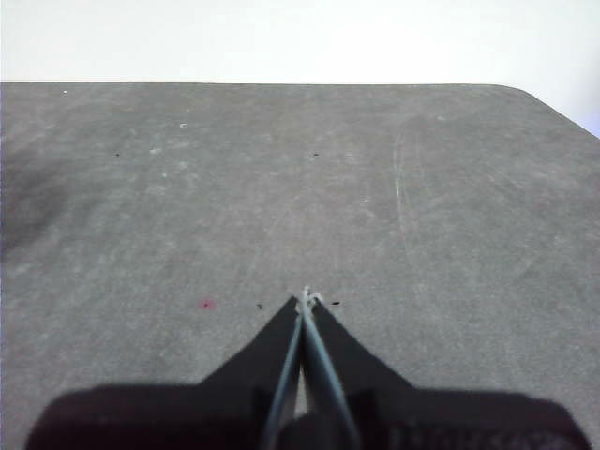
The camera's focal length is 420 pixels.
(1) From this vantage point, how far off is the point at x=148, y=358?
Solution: about 25.7 centimeters
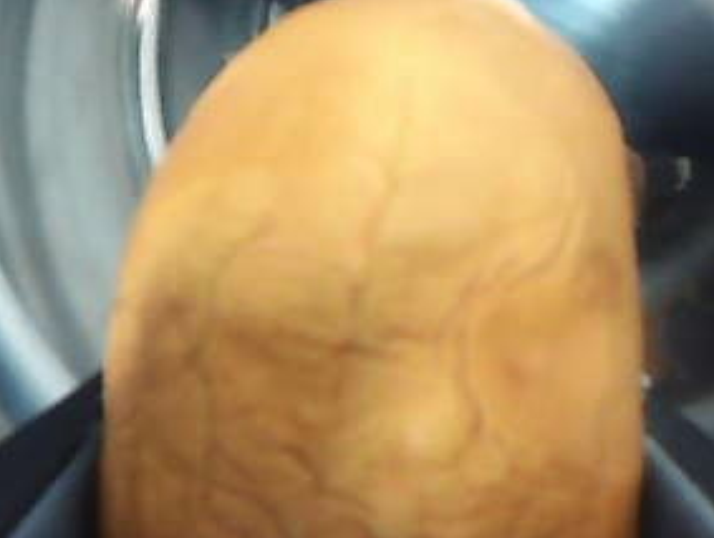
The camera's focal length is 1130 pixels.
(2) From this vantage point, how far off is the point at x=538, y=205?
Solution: about 9.4 centimeters
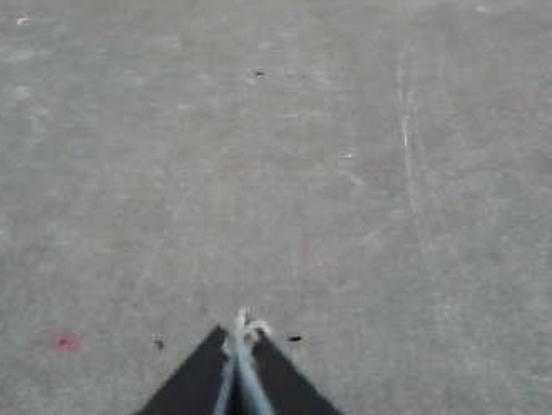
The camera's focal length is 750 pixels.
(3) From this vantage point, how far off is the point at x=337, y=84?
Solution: about 49.1 centimeters
